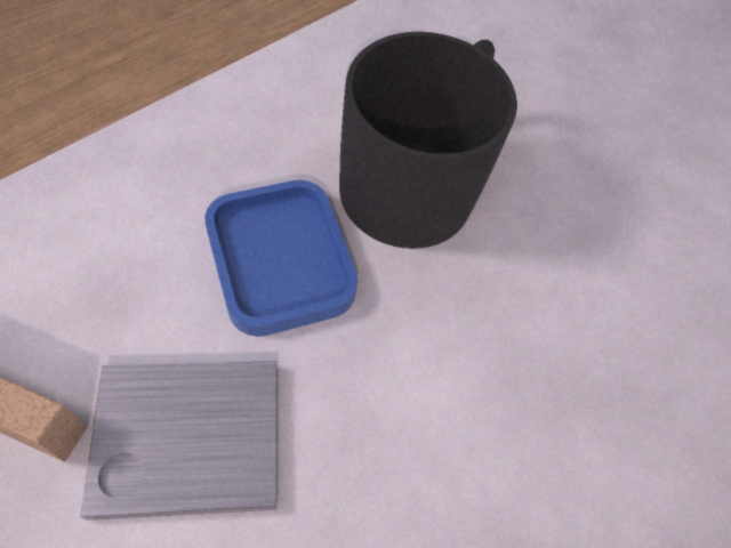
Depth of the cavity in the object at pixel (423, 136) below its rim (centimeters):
8.0 cm
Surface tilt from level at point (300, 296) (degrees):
0 deg
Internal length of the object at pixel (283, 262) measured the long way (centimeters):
7.5 cm
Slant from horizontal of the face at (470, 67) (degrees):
90 deg
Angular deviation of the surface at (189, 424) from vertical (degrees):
90 deg
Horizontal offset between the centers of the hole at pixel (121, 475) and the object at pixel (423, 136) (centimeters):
21.8 cm
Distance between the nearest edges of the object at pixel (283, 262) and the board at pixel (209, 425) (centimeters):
1.7 cm
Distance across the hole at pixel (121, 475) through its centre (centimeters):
2.0 cm
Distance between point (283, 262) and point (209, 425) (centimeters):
9.7 cm
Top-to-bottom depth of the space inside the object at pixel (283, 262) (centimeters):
0.8 cm
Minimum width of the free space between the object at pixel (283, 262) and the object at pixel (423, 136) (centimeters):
0.9 cm
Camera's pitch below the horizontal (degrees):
60 deg
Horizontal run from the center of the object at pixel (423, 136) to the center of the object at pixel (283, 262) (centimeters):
8.9 cm
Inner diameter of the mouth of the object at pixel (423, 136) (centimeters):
7.9 cm
